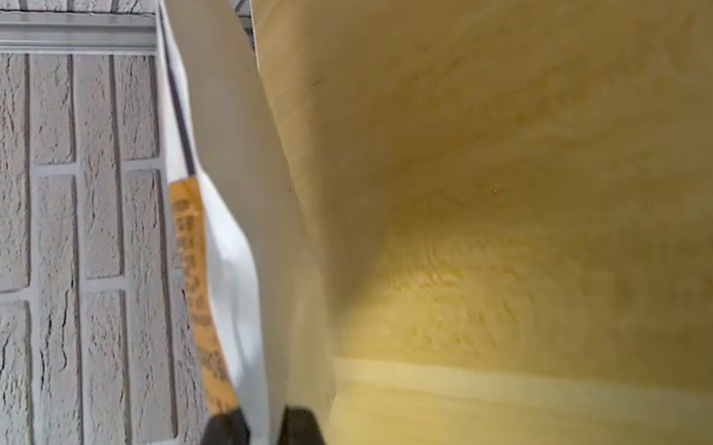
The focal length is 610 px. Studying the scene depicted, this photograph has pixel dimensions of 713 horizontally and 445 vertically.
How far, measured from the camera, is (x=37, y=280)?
0.616m

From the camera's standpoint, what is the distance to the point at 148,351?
664mm

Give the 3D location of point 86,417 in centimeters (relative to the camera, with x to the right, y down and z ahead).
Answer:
(-27.9, 18.1, 63.4)

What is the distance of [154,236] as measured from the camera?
2.206 feet

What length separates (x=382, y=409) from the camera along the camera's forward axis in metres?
0.147

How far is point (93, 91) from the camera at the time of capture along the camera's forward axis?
2.129 ft

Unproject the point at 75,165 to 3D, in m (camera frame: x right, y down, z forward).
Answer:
(-0.312, -0.059, 0.637)

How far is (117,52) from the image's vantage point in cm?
65.9

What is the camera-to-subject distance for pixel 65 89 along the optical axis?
0.636 metres

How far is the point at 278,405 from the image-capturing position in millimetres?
96

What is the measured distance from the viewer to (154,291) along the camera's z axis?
670mm
